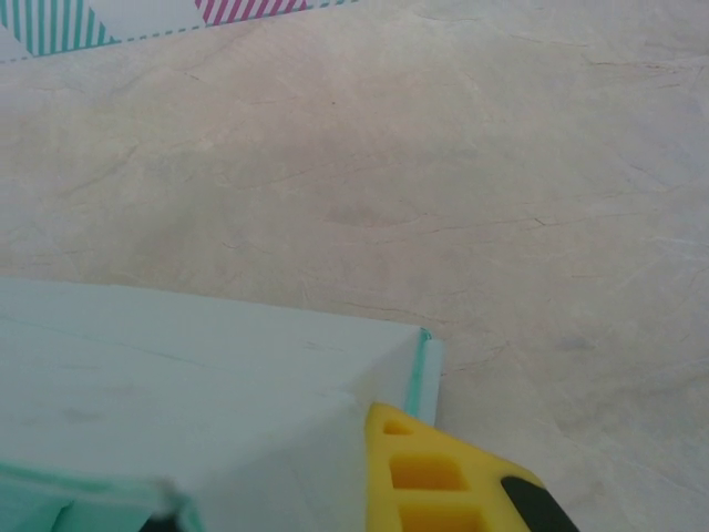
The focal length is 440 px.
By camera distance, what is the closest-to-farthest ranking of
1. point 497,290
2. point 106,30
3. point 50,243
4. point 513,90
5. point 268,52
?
1. point 497,290
2. point 513,90
3. point 50,243
4. point 268,52
5. point 106,30

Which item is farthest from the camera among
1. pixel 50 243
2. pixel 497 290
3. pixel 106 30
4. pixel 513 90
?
pixel 106 30

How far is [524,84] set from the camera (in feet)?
0.811

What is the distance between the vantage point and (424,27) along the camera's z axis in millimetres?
286

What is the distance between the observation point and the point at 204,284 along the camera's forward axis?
234 millimetres

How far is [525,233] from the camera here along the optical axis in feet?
0.681

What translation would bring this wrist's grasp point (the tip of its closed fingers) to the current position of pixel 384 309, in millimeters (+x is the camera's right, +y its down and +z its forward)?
(15, -15, 113)

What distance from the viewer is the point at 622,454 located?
161 mm

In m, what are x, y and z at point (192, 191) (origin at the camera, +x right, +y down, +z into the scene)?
(-0.096, -0.047, 0.266)

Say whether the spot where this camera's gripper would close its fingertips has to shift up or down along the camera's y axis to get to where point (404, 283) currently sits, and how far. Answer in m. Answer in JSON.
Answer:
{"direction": "up", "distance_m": 0.028}

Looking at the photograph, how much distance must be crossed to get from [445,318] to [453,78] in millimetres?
152

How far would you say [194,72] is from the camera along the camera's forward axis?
1.040ft

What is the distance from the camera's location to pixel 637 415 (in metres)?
0.165

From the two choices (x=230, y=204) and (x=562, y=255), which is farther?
(x=230, y=204)

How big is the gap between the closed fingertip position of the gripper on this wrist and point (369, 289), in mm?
122

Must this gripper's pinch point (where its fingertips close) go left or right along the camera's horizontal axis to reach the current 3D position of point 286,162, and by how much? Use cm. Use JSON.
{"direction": "left", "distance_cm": 3.9}

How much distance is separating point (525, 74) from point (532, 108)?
0.086 feet

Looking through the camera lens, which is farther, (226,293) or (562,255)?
(226,293)

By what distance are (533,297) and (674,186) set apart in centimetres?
8.7

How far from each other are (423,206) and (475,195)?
2.7 centimetres

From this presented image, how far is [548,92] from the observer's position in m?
0.241

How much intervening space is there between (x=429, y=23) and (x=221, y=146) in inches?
6.27

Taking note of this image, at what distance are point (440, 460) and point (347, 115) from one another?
232 mm

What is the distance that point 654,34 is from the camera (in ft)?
0.798

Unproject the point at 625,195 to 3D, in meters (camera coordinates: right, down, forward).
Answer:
(0.131, -0.034, 0.205)

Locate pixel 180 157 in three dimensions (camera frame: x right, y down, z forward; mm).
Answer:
(-109, -71, 280)

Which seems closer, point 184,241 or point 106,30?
point 184,241
